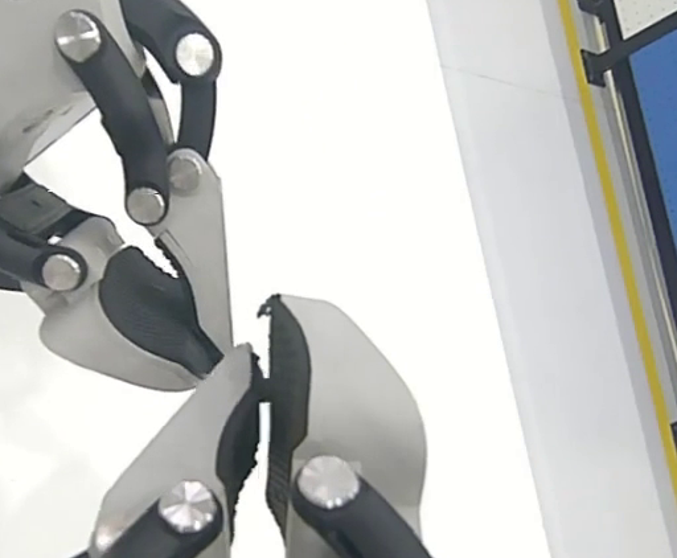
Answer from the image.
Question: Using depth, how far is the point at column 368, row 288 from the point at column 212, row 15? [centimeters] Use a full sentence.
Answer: Taking depth into account, the point at column 368, row 288 and the point at column 212, row 15 are 22.5cm apart.

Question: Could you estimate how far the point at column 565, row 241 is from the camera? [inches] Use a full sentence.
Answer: From where the picture was taken, the point at column 565, row 241 is about 77.4in away.

